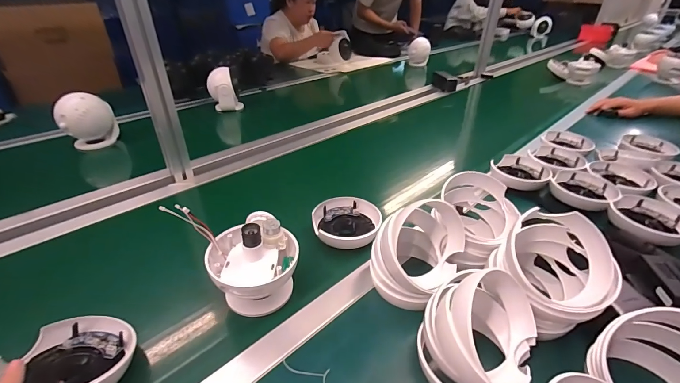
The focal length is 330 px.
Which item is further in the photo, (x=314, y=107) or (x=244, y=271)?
(x=314, y=107)

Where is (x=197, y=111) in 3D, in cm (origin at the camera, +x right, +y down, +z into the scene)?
(-49.8, -28.0, 114.5)

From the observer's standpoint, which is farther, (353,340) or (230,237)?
(230,237)

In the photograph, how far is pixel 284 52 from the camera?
176.2 centimetres

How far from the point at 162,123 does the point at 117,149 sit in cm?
42.3

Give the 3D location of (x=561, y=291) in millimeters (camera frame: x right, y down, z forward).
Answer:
(306, 139, 452)

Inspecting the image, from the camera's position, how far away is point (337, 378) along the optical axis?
0.36 m

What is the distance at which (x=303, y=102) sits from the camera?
6.440 ft

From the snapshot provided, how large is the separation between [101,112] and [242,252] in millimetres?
754

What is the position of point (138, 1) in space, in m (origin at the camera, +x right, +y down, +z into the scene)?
(-0.353, -0.333, 0.573)

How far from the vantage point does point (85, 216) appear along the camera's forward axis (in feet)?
2.07

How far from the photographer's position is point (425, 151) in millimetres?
1782

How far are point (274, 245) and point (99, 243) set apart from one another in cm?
48.5

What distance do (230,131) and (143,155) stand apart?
28.9 cm

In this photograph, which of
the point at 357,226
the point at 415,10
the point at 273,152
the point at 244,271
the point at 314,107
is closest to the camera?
the point at 244,271

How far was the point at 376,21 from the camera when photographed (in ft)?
8.02

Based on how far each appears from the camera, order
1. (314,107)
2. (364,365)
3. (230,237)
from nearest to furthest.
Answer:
1. (364,365)
2. (230,237)
3. (314,107)

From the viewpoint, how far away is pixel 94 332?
392 mm

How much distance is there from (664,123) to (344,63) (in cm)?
134.9

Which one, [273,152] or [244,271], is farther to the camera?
[273,152]

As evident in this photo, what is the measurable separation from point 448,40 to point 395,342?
2528mm

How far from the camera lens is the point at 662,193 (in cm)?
62.4

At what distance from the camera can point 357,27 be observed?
8.704ft
